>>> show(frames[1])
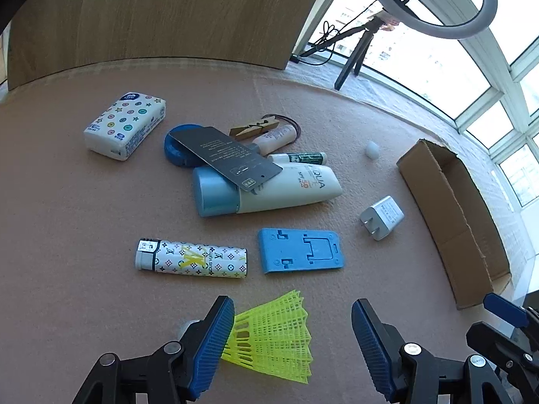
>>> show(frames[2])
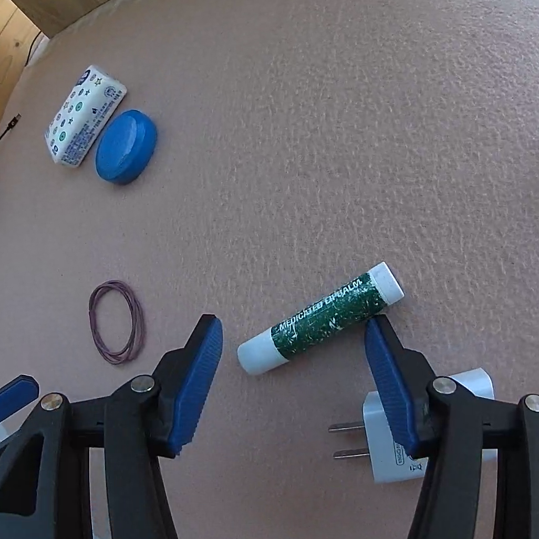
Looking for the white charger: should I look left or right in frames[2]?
right
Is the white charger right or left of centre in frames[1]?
right
